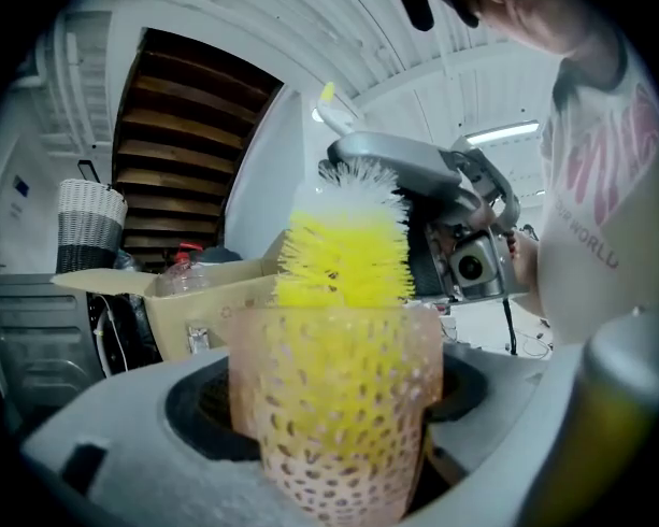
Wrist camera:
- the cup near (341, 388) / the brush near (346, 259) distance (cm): 4.9
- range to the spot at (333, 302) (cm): 6.6
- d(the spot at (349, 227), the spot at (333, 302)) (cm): 3.3
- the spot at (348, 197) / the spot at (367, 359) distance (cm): 6.8
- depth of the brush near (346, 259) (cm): 6.9
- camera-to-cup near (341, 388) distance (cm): 4.4
